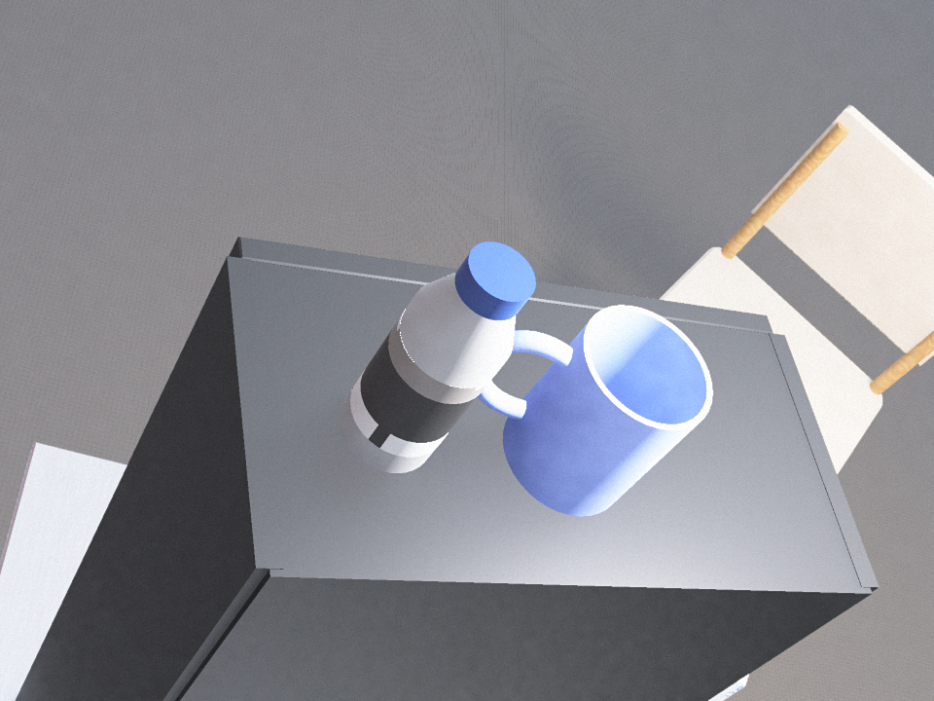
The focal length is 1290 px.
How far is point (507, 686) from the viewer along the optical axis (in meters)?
0.70

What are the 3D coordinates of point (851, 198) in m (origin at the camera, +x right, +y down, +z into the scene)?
(0.684, -0.271, 2.298)

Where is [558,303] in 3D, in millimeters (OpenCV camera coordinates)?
(50, -26, 704)

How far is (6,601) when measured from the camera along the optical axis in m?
1.09

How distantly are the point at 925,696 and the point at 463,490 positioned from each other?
7.889 ft

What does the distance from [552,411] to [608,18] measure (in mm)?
3254

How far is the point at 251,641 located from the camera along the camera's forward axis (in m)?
0.59

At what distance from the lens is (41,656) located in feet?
3.12

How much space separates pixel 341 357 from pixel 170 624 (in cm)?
16.0

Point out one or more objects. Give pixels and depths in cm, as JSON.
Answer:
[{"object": "mug", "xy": [582, 421], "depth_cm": 57.6}]

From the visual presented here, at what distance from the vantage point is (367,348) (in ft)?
2.05

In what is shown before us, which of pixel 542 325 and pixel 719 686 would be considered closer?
pixel 542 325

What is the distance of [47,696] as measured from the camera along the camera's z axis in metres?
0.92

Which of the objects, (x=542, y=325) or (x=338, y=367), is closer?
(x=338, y=367)

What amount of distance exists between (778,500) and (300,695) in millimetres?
270

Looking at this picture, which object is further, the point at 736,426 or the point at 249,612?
the point at 736,426

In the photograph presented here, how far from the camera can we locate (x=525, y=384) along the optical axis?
0.66 m

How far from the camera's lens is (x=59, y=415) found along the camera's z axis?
220.3cm
